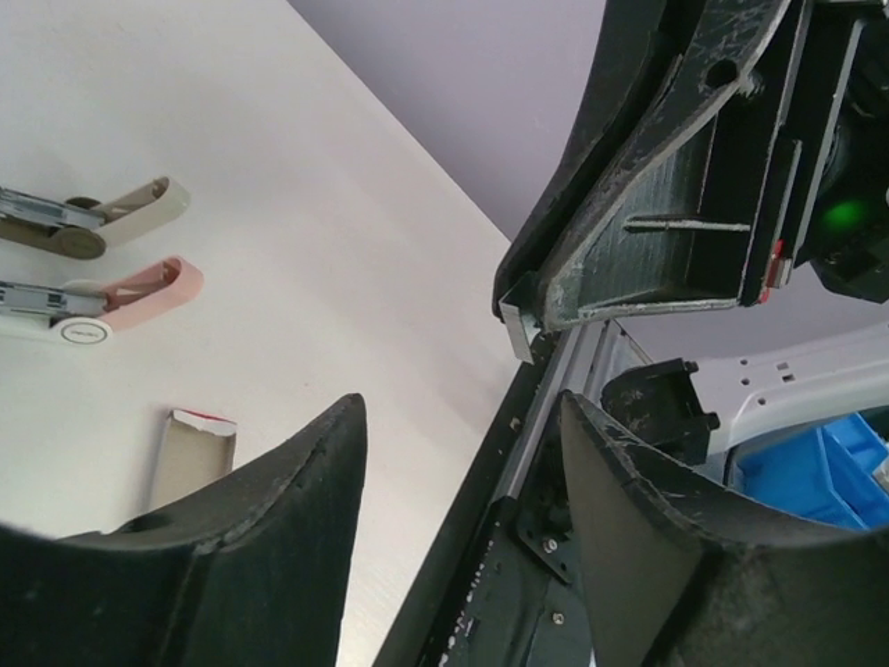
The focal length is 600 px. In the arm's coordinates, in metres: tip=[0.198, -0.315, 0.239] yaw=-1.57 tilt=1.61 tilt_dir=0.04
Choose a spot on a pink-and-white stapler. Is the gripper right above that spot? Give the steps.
Pink-and-white stapler: pixel (85, 302)
Spot straight below the gripper: (151, 631)
Error right in the picture: about -0.092 m
Error up in the picture: about 0.142 m
Picture right, in the arm's axes = (cos(yaw), sin(yaw)) = (cos(-1.57), sin(-1.57)) = (0.001, -1.000)
Picture up, in the arm's axes = (-sin(yaw), cos(yaw)) = (1.000, 0.001)
Move = error right * picture right + error up * picture up = -0.092 * (0.001, -1.000) + 0.142 * (1.000, 0.001) = (0.142, 0.092) m
New position = tip + move = (0.198, -0.315) + (0.142, 0.092) = (0.340, -0.223) m
Length of the move = sqrt(0.142^2 + 0.092^2) = 0.169 m
Lined up (within 0.02 m)? 0.169 >= 0.02, so no
